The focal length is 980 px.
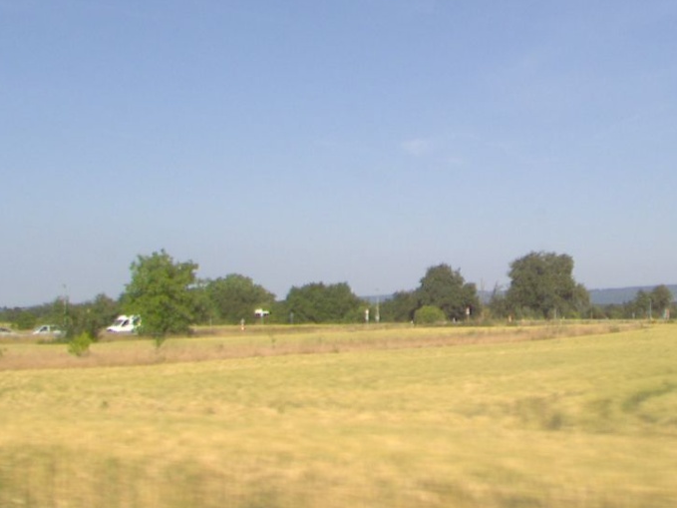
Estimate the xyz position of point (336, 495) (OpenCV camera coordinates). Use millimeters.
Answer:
(-5, 1711, 7178)

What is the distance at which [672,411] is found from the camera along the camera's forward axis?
16071mm

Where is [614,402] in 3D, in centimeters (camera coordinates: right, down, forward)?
(538, 276, 1837)

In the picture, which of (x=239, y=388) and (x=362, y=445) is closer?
(x=362, y=445)

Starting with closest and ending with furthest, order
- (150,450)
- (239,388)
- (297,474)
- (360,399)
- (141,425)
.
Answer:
(297,474) < (150,450) < (141,425) < (360,399) < (239,388)

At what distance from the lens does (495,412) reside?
16.3 m

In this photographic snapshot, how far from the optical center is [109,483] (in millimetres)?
8696

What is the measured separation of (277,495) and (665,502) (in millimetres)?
3074

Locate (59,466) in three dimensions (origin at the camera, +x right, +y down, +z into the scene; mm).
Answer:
(-2540, 1895, 9310)

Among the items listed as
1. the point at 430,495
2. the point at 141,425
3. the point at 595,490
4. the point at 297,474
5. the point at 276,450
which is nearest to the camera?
the point at 595,490

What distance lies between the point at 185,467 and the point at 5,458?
2.19 m

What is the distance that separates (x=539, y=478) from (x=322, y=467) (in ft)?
5.90

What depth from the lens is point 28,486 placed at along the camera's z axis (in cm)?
945

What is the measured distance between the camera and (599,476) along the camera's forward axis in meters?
6.88

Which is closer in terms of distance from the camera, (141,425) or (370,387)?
(141,425)

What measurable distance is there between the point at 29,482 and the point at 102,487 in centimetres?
126

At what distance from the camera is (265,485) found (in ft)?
24.8

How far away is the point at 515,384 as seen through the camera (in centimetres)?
2275

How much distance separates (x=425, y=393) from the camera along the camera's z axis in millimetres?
20982

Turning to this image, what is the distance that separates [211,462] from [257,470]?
430mm

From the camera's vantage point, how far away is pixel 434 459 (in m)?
7.62

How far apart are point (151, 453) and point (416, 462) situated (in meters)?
2.59
